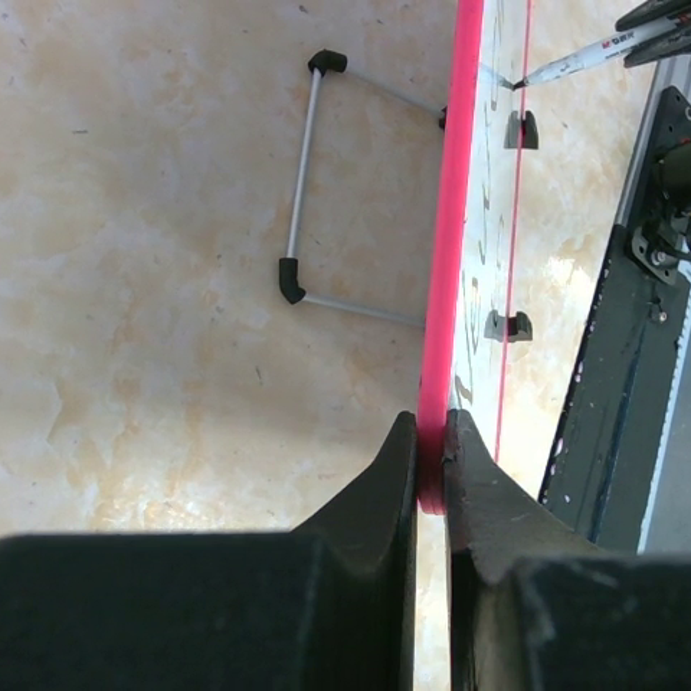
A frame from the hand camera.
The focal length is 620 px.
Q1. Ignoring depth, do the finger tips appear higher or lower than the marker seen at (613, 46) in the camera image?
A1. Lower

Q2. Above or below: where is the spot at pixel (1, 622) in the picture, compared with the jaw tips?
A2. Below

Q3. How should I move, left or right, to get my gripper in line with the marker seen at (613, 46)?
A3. Right

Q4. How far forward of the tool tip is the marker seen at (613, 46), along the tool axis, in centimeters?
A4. 21.9 cm

